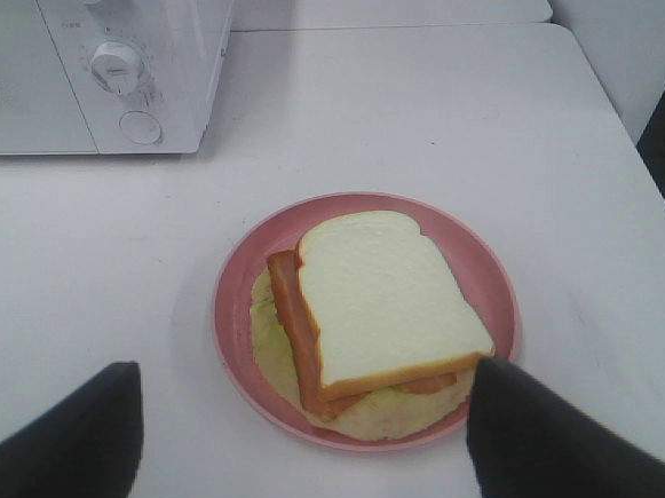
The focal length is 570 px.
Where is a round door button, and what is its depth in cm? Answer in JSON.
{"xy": [141, 128], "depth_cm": 50.2}
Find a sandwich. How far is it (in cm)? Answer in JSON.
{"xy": [370, 338], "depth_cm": 34.7}
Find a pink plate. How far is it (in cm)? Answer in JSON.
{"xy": [480, 274], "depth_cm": 41.9}
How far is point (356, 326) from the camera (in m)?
0.353
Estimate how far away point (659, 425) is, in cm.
35.9
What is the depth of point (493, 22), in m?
0.688
